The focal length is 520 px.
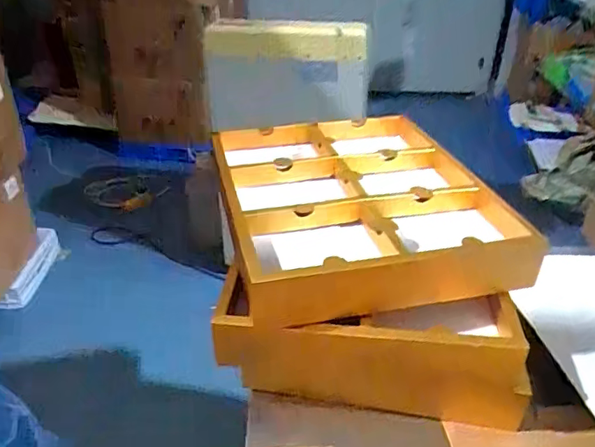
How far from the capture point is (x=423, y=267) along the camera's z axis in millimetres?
627

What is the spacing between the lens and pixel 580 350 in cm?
75.1

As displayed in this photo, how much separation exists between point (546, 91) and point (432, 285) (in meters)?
2.346

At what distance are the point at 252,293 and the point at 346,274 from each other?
11.2 centimetres

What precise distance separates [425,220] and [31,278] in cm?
160.9

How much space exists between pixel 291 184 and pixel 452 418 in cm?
41.6

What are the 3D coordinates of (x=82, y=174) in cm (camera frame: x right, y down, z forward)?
(-90.9, -20.5, 218.5)

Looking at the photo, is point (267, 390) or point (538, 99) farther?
point (538, 99)

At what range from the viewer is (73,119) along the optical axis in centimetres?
228.9

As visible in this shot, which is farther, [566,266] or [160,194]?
[160,194]

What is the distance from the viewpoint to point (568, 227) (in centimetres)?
196.4

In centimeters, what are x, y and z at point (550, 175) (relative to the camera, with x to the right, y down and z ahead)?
(108.7, -20.5, 221.8)

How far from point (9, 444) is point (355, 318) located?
0.419 metres

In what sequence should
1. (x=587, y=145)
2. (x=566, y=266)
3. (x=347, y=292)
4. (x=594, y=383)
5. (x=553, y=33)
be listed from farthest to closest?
1. (x=553, y=33)
2. (x=587, y=145)
3. (x=566, y=266)
4. (x=594, y=383)
5. (x=347, y=292)

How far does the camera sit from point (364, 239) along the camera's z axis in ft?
2.475

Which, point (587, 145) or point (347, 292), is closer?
point (347, 292)

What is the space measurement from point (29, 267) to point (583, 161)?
218.0 cm

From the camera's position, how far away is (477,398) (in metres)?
0.668

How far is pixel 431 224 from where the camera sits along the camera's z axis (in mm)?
772

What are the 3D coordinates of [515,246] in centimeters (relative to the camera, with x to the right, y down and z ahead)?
(27.2, 2.8, 64.6)

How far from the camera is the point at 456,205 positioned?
767 mm

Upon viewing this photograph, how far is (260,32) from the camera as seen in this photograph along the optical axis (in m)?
1.335

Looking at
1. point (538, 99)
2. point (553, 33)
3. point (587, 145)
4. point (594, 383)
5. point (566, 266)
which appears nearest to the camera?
point (594, 383)
